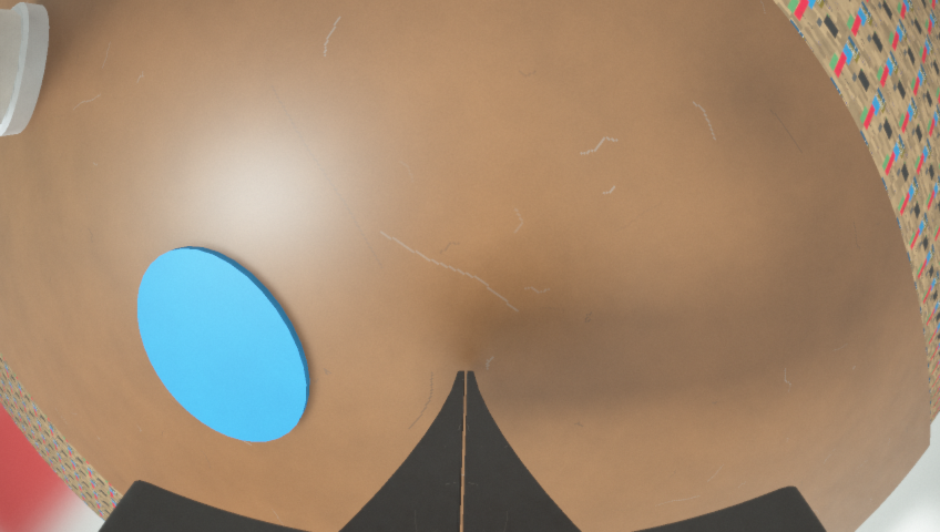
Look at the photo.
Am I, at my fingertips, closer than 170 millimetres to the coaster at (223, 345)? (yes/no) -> Yes
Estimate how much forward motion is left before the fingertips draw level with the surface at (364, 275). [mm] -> 7 millimetres
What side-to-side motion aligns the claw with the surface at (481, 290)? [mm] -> Right 6 millimetres
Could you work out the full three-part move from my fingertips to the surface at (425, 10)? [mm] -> Left 13 millimetres, then up 129 millimetres, then forward 9 millimetres
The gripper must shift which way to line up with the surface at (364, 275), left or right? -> Left
